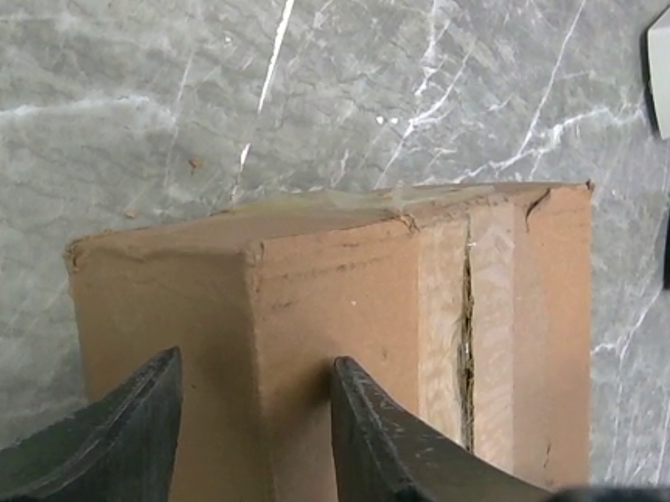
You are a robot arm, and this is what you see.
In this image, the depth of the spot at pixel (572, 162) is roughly 44.9 centimeters.
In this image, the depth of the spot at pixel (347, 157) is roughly 29.4 centimeters.
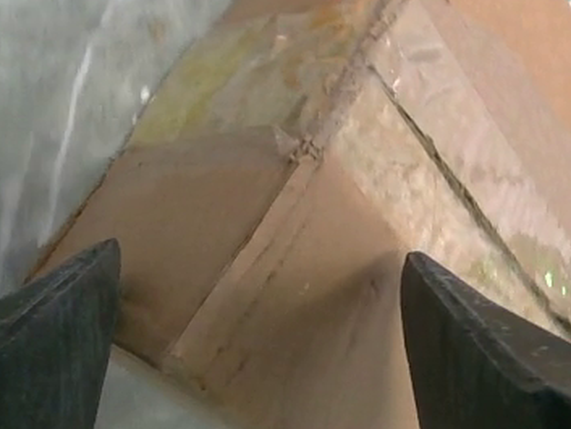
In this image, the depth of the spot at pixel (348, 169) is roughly 14.4 centimeters.
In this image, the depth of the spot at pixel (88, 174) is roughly 21.4 centimeters.
